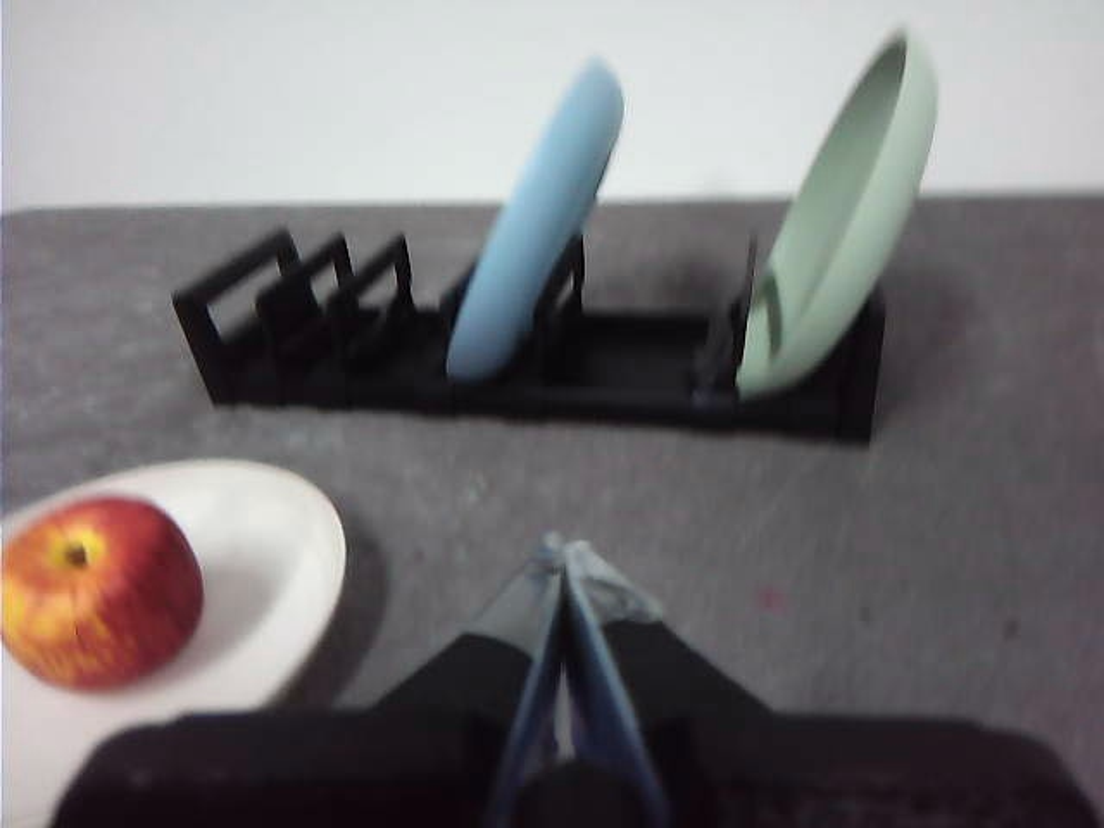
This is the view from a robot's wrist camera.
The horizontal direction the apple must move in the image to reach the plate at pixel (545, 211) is right.
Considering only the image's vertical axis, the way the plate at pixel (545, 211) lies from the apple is up.
